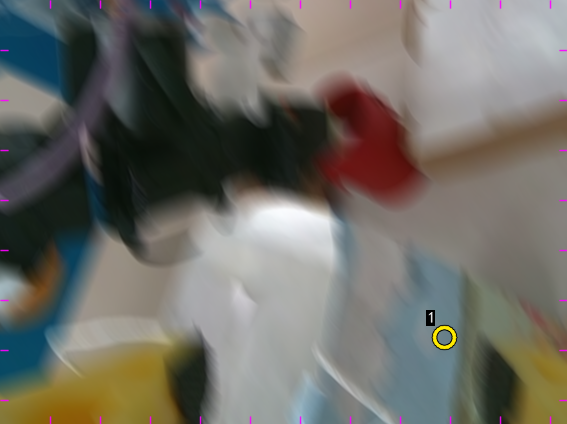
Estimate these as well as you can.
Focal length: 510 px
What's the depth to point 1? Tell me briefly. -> Approximately 11.0 inches.
